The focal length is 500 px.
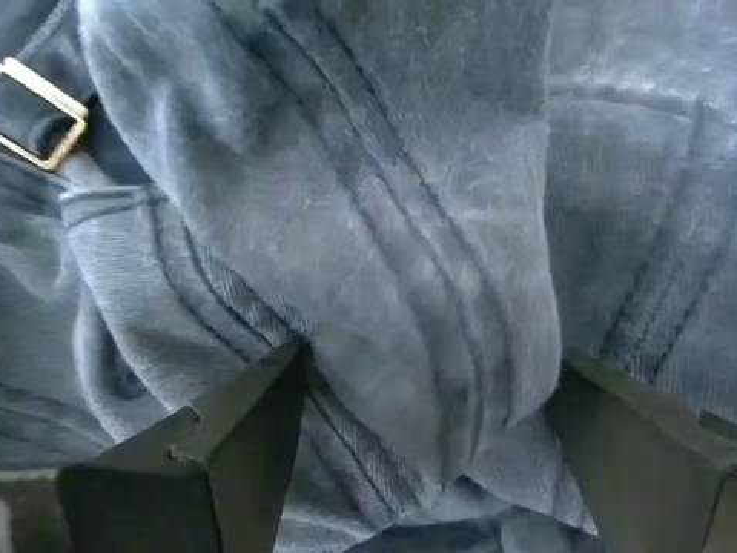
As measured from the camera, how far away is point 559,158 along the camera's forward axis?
113mm

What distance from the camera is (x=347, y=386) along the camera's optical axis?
0.099 metres

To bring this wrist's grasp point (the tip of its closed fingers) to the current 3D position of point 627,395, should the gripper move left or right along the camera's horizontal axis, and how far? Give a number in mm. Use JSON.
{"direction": "right", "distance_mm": 28}

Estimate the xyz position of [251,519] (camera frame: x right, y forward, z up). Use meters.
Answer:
(-0.018, 0.075, -0.037)

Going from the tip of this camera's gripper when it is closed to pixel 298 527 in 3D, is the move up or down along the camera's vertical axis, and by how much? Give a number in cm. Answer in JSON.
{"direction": "down", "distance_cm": 3.3}

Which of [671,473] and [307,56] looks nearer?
[671,473]

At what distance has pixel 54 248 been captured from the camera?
0.117m

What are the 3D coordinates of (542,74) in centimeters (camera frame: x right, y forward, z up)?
(3.4, 9.7, 4.0)

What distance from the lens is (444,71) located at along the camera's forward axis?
94 millimetres

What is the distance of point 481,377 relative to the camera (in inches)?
3.59

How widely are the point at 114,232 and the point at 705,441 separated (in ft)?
0.372

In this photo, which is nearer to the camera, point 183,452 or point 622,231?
point 183,452

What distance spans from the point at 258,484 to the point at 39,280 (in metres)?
0.077

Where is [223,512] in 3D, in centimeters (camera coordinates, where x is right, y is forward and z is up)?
(-1.9, 6.5, -3.1)

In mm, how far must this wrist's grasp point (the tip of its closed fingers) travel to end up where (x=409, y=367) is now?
17

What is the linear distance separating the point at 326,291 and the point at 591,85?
0.081 meters

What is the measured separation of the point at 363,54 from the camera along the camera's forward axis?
0.310 feet

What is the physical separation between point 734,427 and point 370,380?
0.193 feet

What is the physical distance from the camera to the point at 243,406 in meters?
0.075

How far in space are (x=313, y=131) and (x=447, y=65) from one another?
28mm

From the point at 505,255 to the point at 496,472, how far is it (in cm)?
4.8

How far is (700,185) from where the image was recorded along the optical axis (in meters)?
0.112

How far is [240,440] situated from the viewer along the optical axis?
0.070 m

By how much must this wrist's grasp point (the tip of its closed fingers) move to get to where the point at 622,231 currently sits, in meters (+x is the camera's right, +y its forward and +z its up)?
(0.044, 0.003, 0.030)

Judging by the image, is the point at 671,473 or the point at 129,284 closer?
the point at 671,473
